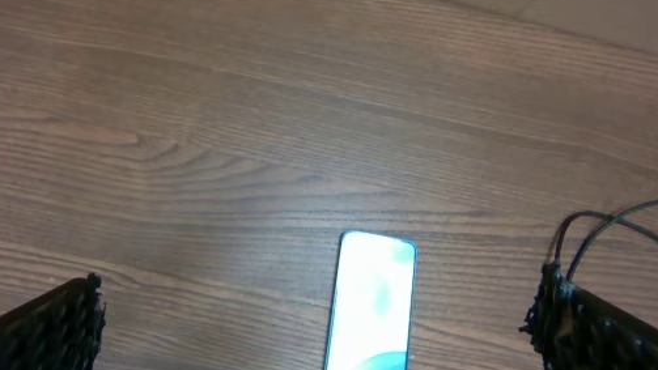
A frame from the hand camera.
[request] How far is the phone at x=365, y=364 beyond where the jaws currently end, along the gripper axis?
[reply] 19.0 centimetres.
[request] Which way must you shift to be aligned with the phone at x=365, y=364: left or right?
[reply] Right.
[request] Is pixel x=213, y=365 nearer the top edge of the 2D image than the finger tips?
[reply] No.
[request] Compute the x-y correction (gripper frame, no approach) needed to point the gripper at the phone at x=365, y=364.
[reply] Right 5.6 centimetres, then down 26.9 centimetres.
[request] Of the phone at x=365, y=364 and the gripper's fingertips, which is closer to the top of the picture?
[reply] The gripper's fingertips.
